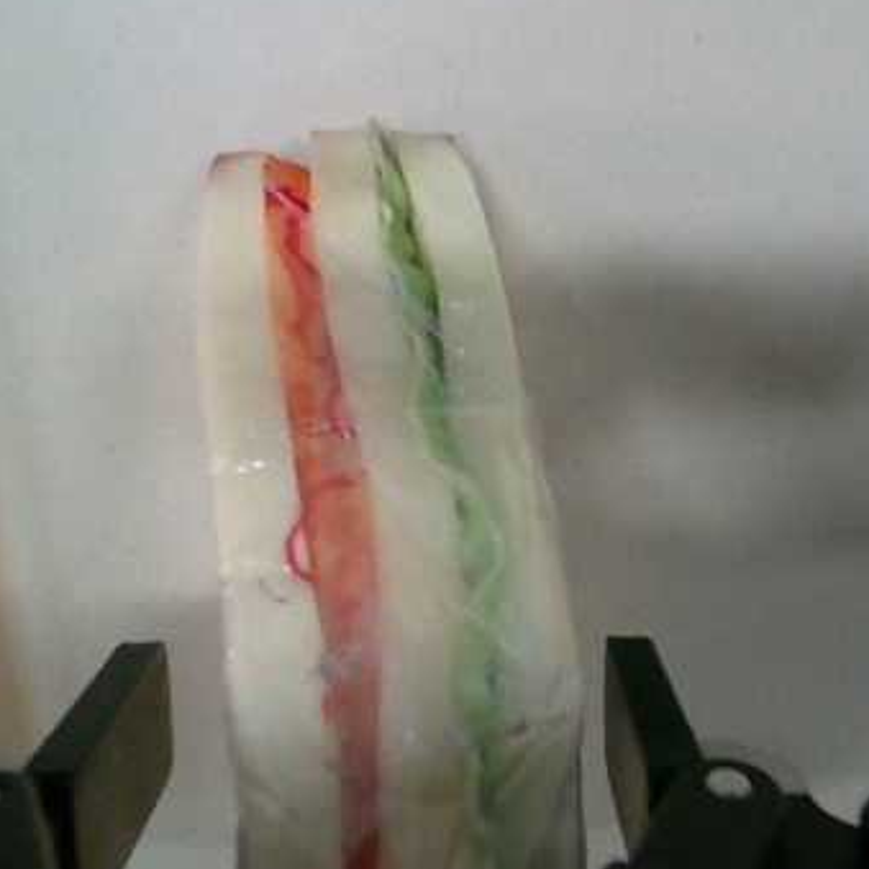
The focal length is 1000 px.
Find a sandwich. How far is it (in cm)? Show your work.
Position in the image: (383, 526)
Edge pixels: (215, 536), (555, 511)
Span in the image = √((555 - 215)² + (536 - 511)²) = 341 px
Real span ≈ 4.6 cm
Distance = focal length · real span / span in the image = 1000 · 4.6 / 341 = 13.5 cm
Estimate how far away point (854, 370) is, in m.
0.193
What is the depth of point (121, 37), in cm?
18.8
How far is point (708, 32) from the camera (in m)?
0.183
